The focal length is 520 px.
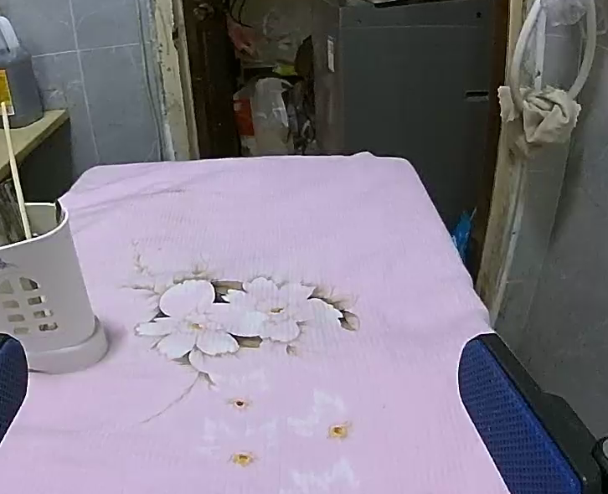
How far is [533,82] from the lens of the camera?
2.919 feet

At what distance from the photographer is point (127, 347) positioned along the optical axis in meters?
0.405

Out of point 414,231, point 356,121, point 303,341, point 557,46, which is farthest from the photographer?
point 356,121

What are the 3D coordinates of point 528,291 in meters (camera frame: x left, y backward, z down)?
(-0.566, -1.207, 0.122)

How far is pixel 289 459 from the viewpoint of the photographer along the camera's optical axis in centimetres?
31.9

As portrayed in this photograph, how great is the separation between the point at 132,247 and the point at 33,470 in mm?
278

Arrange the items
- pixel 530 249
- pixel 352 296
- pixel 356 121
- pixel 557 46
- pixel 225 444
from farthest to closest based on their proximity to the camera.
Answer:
pixel 356 121 → pixel 530 249 → pixel 557 46 → pixel 352 296 → pixel 225 444

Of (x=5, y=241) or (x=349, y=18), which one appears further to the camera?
(x=349, y=18)

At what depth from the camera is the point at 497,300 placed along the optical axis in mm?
1237

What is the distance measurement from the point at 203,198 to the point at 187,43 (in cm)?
50.5

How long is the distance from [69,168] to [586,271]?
110.9 centimetres

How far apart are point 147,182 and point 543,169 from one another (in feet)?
2.702

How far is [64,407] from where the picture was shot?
0.347 meters

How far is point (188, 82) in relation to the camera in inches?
38.52

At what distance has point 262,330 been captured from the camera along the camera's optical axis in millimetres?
428

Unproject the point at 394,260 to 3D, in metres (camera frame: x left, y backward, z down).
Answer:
(-0.091, -0.512, 0.015)

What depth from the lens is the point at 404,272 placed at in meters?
0.495

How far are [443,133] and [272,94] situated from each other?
2.417 ft

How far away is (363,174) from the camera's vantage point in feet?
2.198

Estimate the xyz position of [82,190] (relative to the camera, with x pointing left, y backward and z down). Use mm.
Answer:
(292, -634, -72)

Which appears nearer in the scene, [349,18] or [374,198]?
[374,198]

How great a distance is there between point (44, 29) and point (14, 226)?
69.9 cm

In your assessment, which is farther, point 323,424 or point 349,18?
point 349,18
